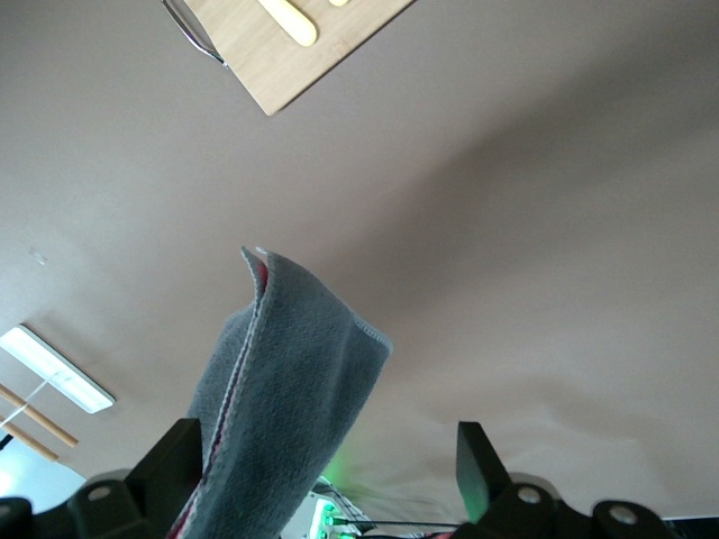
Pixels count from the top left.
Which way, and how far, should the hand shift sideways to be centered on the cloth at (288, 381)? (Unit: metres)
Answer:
0.018 metres left.
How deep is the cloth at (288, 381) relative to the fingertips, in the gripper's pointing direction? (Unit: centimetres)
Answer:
0.7 centimetres.
